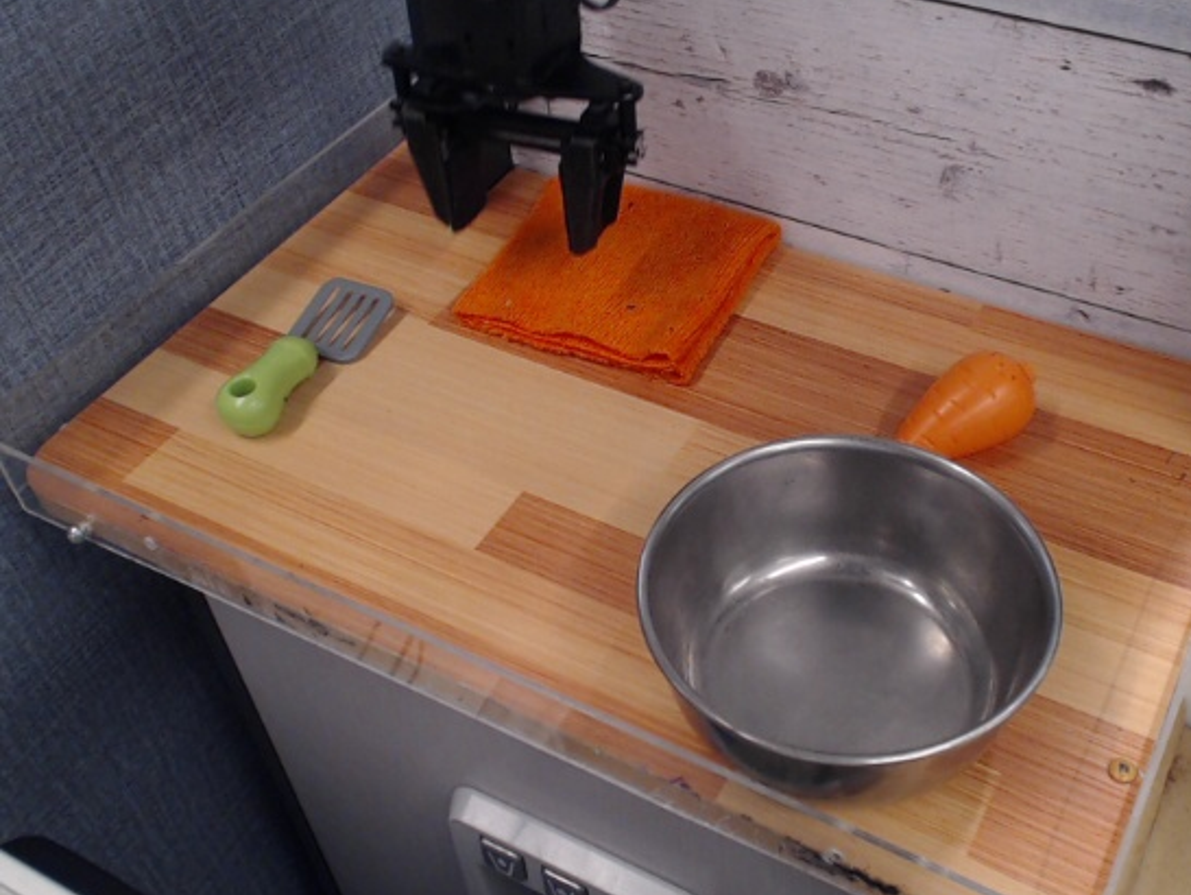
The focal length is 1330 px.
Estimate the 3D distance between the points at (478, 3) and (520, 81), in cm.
3.0
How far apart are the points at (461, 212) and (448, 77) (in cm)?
6.1
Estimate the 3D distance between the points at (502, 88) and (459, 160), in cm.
5.2
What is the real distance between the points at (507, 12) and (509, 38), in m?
0.009
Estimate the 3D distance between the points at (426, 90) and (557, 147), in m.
0.055
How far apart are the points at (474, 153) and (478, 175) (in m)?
0.010
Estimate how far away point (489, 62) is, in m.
0.465
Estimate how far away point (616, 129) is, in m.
0.475
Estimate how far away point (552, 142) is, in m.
0.486
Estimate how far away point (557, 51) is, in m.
0.480
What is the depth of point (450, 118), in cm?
49.7
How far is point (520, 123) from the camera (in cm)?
48.7
